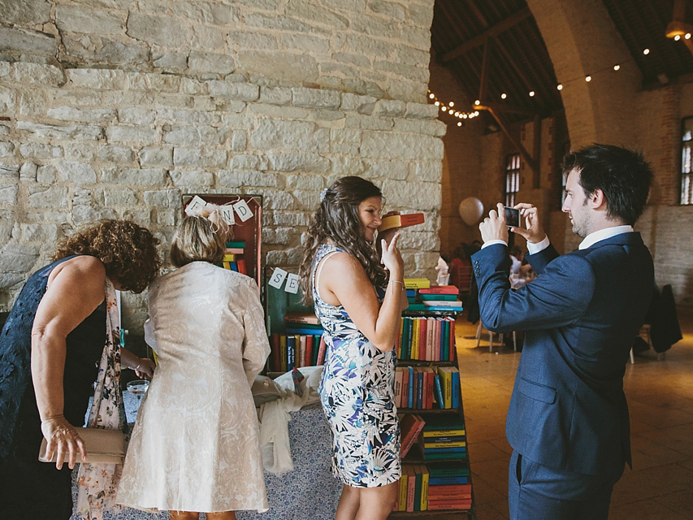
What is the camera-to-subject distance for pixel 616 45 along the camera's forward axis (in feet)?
33.6

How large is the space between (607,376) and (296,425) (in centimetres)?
139

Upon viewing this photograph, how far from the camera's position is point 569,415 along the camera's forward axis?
5.18 feet

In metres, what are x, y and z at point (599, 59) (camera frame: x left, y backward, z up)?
(-4.95, -9.97, 3.91)

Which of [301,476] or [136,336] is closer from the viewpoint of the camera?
[301,476]

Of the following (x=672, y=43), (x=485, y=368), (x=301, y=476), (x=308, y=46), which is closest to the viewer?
(x=301, y=476)

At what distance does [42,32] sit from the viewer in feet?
9.75

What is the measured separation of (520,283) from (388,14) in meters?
5.13

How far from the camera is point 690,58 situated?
10092 millimetres

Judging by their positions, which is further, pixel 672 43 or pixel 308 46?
pixel 672 43

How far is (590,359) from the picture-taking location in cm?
158

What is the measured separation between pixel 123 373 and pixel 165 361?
1.25 m

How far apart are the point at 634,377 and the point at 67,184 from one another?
19.6ft

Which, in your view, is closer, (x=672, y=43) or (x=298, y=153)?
(x=298, y=153)

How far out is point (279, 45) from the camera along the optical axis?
3.40 metres

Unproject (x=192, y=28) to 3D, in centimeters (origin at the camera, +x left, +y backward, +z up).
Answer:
(98, -322, 147)

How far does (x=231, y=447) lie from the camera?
1.85 meters

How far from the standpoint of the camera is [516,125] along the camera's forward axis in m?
15.5

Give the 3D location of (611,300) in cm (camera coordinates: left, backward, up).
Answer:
(-80, -154, -12)

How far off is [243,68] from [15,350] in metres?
2.34

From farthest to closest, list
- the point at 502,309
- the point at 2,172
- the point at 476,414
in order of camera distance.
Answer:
1. the point at 476,414
2. the point at 2,172
3. the point at 502,309

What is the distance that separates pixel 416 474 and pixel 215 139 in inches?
91.9

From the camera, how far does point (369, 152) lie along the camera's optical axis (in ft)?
11.8
